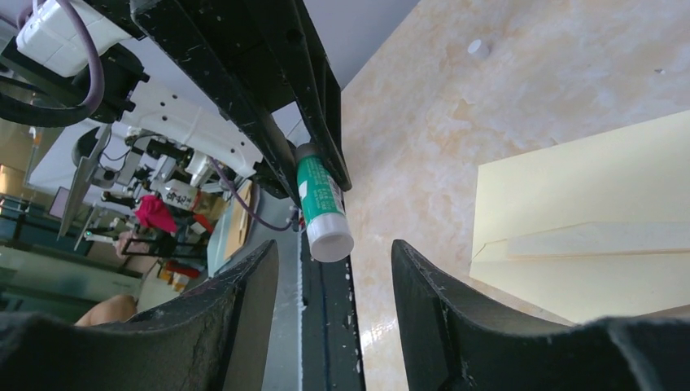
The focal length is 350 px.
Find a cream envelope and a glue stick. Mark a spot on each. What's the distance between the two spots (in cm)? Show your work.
Cream envelope: at (609, 178), depth ≈ 28.7 cm
Glue stick: at (331, 242), depth ≈ 15.2 cm
Gap in the image plane ≈ 22.7 cm
Depth gap = 28.7 − 15.2 = 13.5 cm
Straight-line distance = √(gap in the image plane² + depth gap²) = √(22.7² + 13.5²) = 26.4 cm
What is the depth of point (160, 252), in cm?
320.0
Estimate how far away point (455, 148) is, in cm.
44.1
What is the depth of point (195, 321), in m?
0.068
